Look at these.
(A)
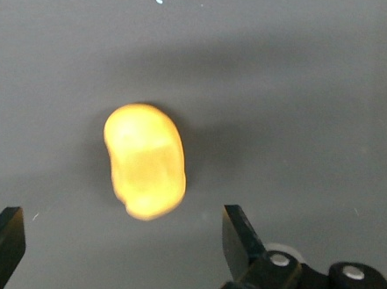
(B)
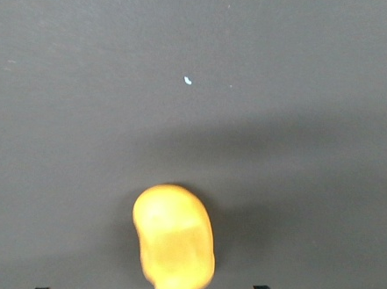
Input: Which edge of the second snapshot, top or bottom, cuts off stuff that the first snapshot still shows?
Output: bottom
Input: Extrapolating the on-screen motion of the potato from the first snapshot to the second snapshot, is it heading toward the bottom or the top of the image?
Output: the bottom
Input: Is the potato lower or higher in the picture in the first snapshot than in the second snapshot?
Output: higher
